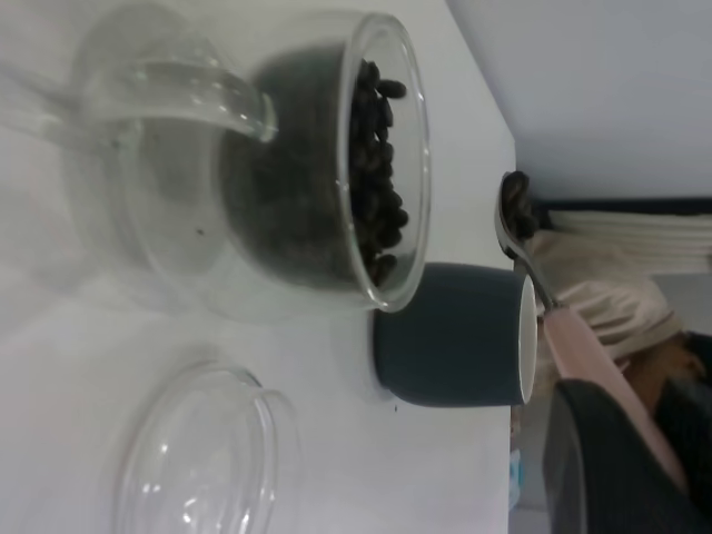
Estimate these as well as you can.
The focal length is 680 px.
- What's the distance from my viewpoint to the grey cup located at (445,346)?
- About 393 millimetres
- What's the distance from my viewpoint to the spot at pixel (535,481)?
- About 1615 millimetres
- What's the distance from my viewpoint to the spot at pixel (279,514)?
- About 310 millimetres
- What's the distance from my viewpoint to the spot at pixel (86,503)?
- About 200 millimetres
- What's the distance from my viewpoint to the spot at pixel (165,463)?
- About 232 millimetres
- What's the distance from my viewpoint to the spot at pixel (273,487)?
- About 303 millimetres
